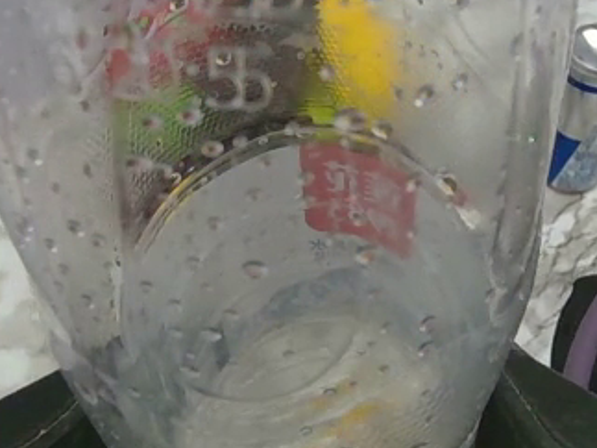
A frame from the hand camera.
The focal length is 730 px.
The surface at [584, 193] and the surface at [231, 360] differ in depth, and the closer of them is the surface at [231, 360].
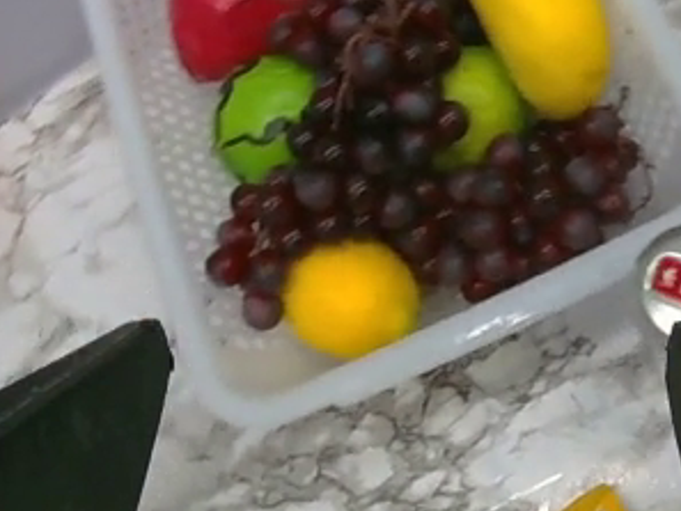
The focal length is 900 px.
The surface at [278, 443] and the surface at [661, 427] differ in depth, and the closer of them is the surface at [661, 427].
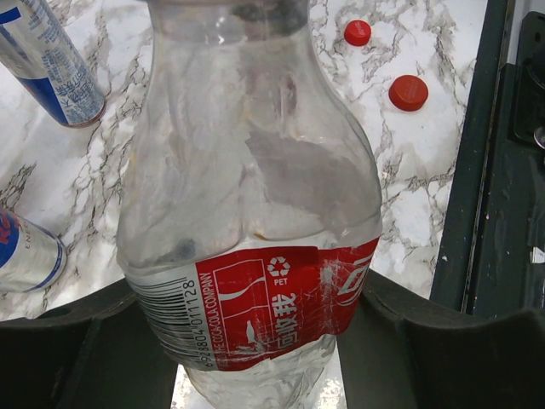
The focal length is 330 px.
The surface at [313, 342] and the surface at [499, 38] differ in depth, and the closer of them is the surface at [313, 342].
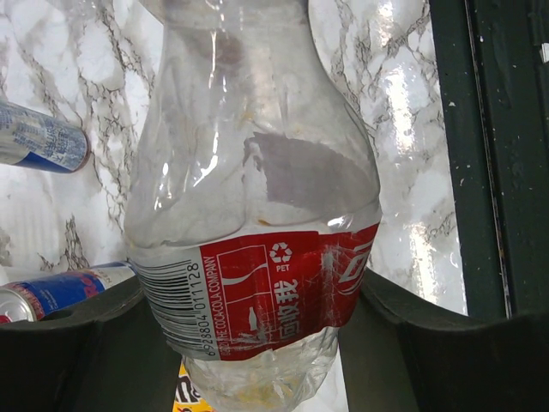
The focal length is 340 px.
The surface at [408, 390] and the surface at [411, 123] differ in depth, and the closer of them is the surface at [408, 390].
